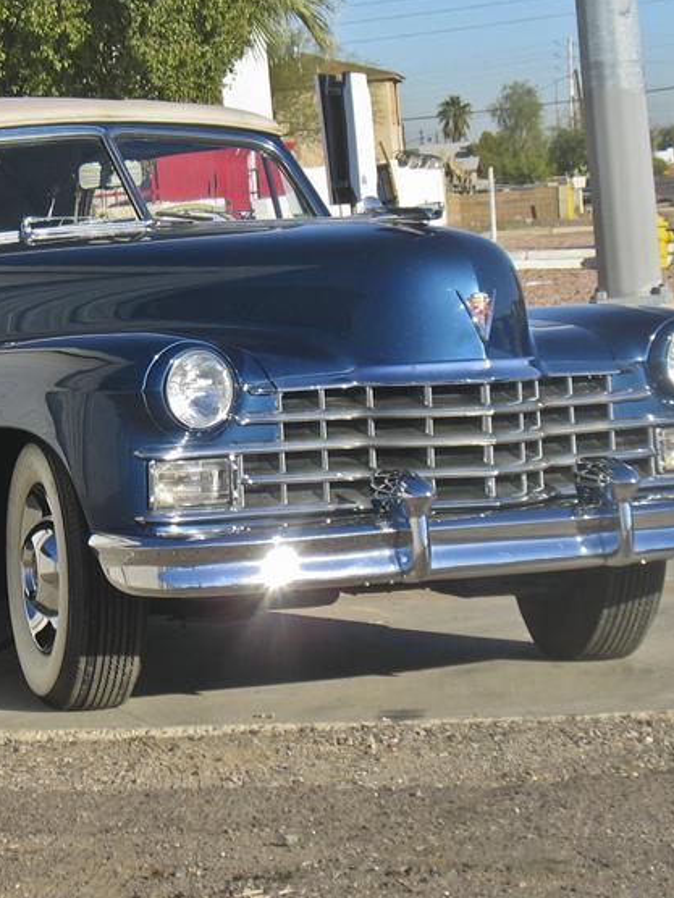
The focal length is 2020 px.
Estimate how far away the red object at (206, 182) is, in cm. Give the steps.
Opposite edges: (150, 178), (250, 184)
Actual size ~ 31.7 cm
Size in pixels = sqrt((250 - 150)**2 + (184 - 178)**2) = 100 px
Depth = focal length * actual size / size in pixels = 2020 * 31.7 / 100 = 640.3 cm
